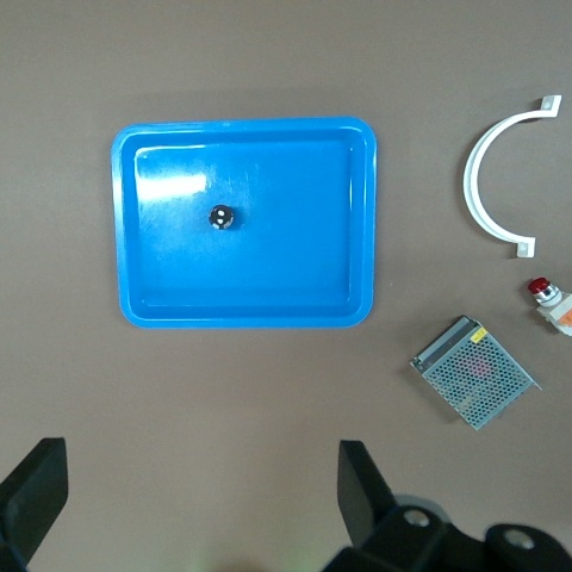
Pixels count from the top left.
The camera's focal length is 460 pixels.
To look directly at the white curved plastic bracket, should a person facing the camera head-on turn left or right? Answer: left
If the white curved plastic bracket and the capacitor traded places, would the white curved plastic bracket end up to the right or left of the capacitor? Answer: left
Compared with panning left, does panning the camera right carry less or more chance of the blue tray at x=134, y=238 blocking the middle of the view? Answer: less
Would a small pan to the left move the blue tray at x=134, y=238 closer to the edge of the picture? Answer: no
